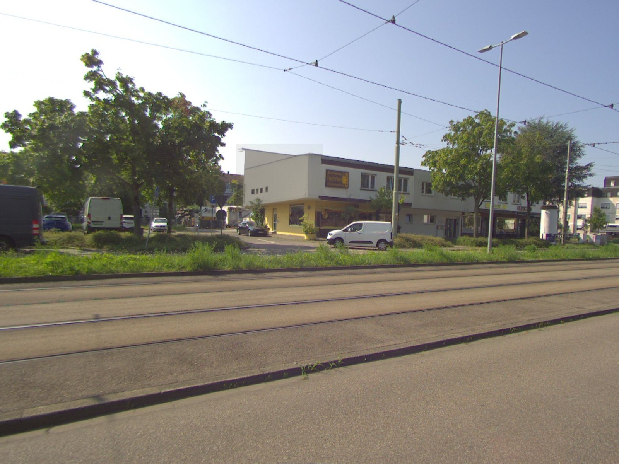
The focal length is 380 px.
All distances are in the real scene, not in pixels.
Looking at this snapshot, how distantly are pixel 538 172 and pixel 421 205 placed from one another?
35.5 ft

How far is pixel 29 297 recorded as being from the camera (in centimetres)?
647

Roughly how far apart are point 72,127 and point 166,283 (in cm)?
1199

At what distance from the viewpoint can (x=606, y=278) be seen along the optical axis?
40.8ft

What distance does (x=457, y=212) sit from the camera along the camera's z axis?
45.3m

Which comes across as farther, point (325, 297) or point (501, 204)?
point (501, 204)

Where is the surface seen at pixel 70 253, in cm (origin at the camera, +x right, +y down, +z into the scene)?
(-616, 54, 981)

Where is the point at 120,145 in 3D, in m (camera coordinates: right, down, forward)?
(-9.11, -3.99, 18.33)

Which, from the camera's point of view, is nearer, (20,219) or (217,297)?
(217,297)

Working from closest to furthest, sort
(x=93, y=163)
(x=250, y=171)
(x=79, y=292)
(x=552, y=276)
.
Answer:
(x=79, y=292) < (x=552, y=276) < (x=93, y=163) < (x=250, y=171)

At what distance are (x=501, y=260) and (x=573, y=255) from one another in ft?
23.9

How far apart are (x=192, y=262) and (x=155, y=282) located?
6.78ft

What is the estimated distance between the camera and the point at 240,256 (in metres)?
10.9

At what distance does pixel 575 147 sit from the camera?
2239 inches

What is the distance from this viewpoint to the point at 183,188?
2635cm

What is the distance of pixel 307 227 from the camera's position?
3162 centimetres

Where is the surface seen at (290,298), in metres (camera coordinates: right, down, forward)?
(-0.35, 1.21, 7.21)

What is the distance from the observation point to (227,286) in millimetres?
8393

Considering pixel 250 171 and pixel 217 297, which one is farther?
pixel 250 171

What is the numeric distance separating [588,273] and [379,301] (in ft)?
36.5

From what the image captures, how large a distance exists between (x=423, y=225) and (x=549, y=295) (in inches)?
1350

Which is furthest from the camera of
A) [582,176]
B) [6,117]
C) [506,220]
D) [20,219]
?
[582,176]

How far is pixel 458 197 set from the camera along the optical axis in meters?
42.2
